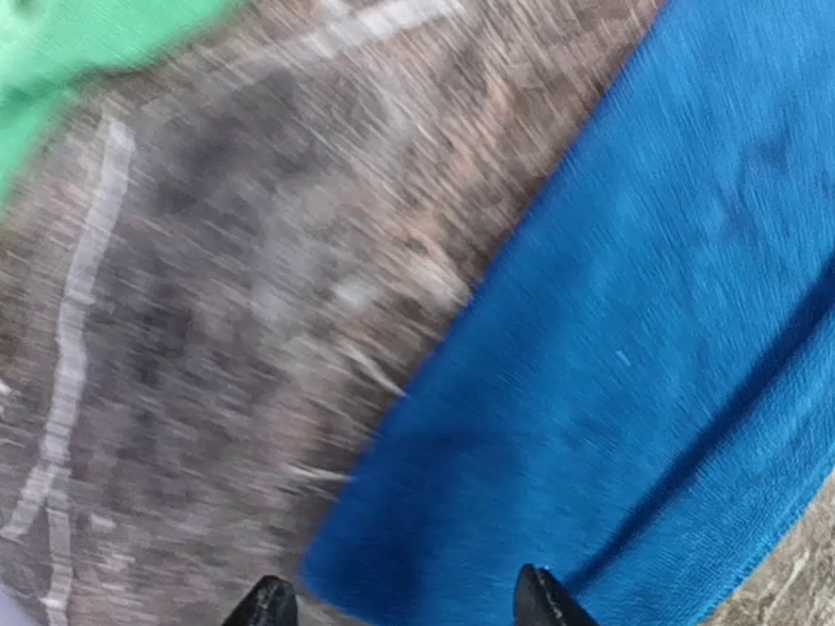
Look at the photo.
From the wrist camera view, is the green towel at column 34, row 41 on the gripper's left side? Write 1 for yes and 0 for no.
1

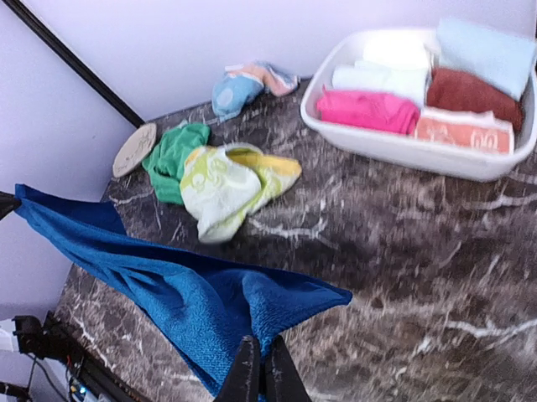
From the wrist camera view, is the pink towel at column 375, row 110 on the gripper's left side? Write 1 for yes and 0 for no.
0

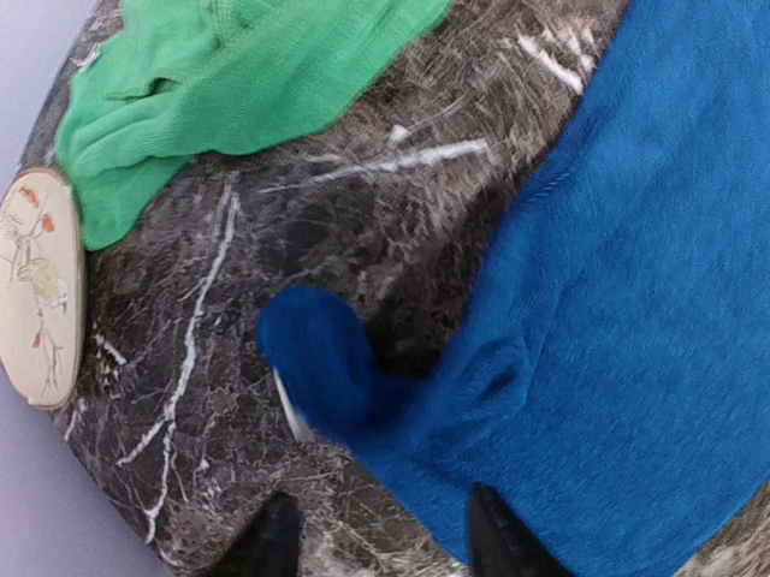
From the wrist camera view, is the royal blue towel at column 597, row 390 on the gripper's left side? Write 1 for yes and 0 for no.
0

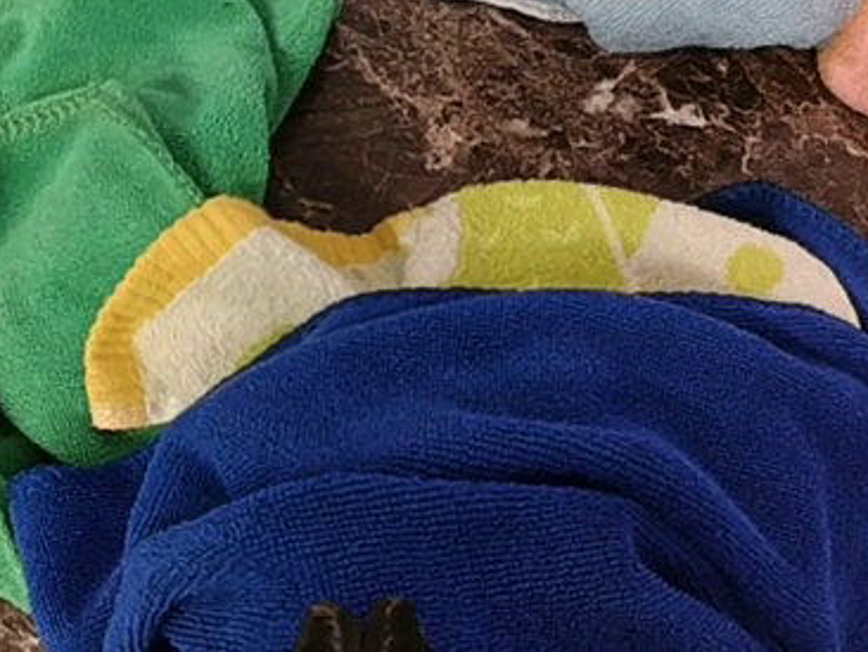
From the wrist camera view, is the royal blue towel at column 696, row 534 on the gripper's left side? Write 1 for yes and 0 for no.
0

